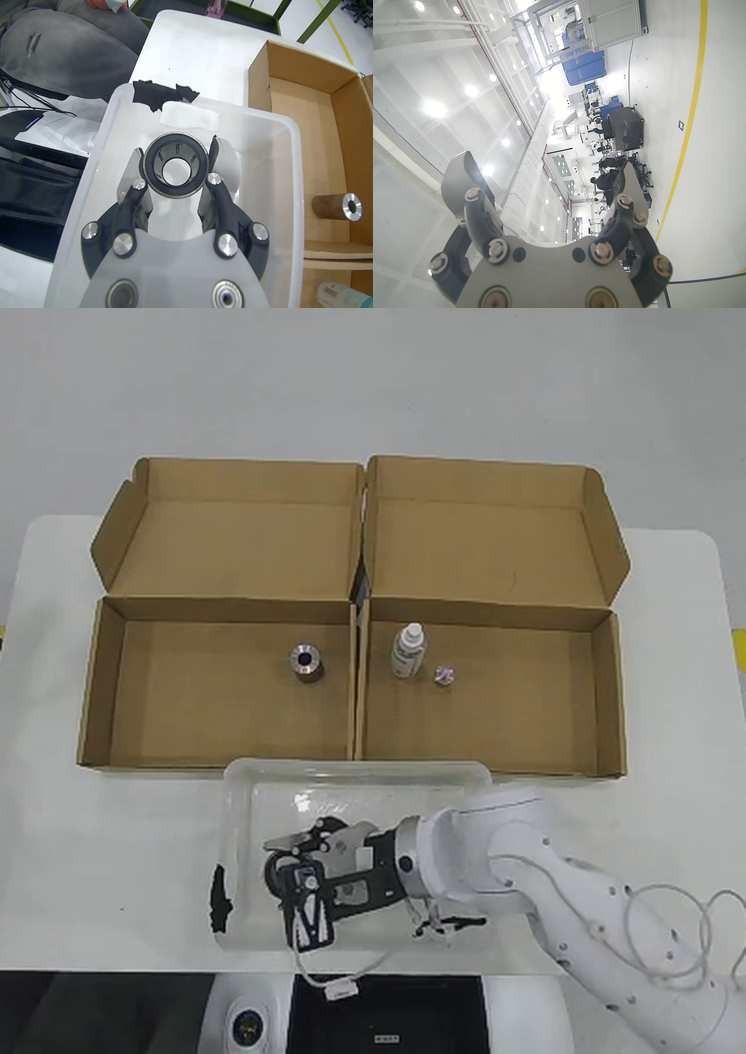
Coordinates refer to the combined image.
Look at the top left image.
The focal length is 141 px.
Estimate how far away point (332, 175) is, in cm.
23.3
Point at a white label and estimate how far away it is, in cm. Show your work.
Location: (189, 118)
Edge pixels: (161, 112), (219, 119)
Size in pixels = √((219 - 161)² + (119 - 112)²) = 58 px
Real size ≈ 7.1 cm
Distance from the camera = focal length · real size / size in pixels = 141 · 7.1 / 58 = 17.3 cm
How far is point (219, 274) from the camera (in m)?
0.05
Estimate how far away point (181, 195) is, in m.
0.10
